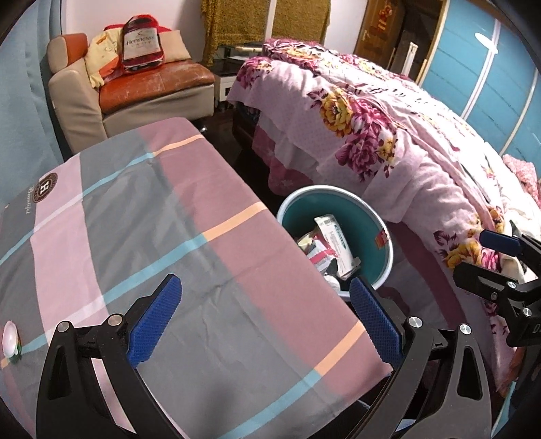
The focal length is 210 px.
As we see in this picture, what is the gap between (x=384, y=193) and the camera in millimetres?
401

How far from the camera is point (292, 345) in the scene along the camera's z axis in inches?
7.61

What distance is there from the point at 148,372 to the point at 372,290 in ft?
0.724

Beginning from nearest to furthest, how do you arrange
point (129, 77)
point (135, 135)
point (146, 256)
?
point (146, 256), point (135, 135), point (129, 77)

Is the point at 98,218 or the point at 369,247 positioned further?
the point at 369,247

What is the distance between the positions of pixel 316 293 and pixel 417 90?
1.713 metres

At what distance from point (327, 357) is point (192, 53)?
1.839 m

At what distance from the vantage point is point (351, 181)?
1.541ft

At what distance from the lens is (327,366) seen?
0.597 feet

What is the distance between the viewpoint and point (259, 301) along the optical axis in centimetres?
21.8

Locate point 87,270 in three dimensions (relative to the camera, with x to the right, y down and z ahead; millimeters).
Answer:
(-239, 67, 190)

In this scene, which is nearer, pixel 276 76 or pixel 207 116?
pixel 276 76

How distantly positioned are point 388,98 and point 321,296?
619 millimetres

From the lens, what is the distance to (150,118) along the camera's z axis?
0.873 metres

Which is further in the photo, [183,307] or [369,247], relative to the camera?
[369,247]

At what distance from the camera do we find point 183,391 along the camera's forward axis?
0.144m

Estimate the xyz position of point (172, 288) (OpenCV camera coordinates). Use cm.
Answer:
(-5.2, 3.7, 10.0)

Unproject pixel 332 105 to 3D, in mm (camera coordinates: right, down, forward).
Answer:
(157, -283, 450)

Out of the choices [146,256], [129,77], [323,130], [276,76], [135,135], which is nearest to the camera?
[146,256]

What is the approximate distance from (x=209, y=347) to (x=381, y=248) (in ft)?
1.161

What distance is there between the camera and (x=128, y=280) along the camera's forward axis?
199 mm

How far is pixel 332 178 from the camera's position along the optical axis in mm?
491

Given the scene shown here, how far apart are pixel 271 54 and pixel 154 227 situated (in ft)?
2.697
